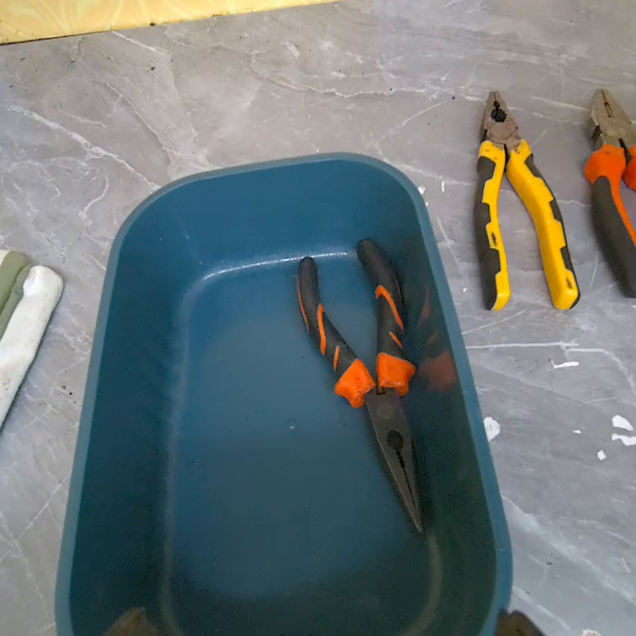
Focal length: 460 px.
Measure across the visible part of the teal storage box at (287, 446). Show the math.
Physical size ≈ 16.3 cm
Edges: (72, 474), (481, 422)
Apparent size = √((481 − 72)² + (474 − 422)²) = 412 px
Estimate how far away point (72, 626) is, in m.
0.163
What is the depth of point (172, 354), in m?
0.273
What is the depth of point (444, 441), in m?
0.211
